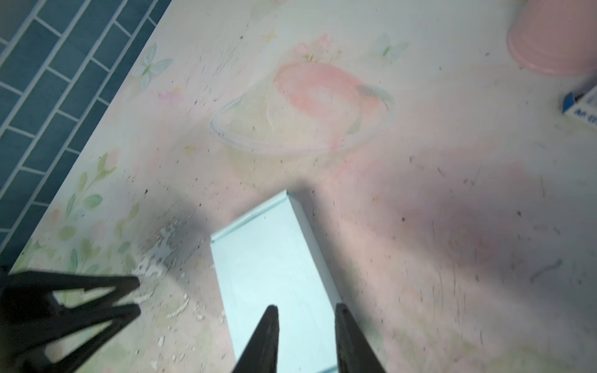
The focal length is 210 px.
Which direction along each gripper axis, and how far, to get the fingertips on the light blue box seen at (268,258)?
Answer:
3.3 cm to the left / 6.0 cm down / 9.9 cm forward
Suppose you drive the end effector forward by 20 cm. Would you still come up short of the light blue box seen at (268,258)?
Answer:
No
